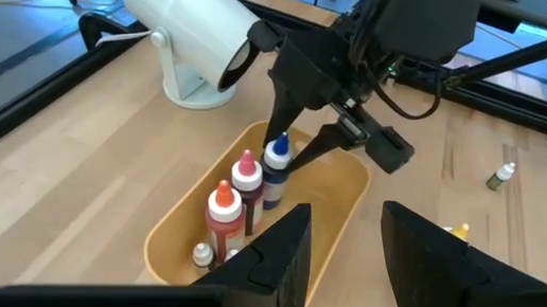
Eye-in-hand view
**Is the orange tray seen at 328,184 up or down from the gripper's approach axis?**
down

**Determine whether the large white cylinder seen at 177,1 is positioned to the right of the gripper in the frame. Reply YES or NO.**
NO

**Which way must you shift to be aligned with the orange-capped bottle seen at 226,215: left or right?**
left

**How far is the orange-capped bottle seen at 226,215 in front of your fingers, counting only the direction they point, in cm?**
15.6 cm

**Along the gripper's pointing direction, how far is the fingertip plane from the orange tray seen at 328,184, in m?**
0.280 m

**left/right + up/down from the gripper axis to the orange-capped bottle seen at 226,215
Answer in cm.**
left: 8.7 cm, then down: 8.6 cm

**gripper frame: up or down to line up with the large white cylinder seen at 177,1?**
up

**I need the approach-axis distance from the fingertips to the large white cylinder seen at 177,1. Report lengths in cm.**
33.2 cm

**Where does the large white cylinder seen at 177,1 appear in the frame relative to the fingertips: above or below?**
above

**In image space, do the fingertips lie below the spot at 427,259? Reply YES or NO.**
NO

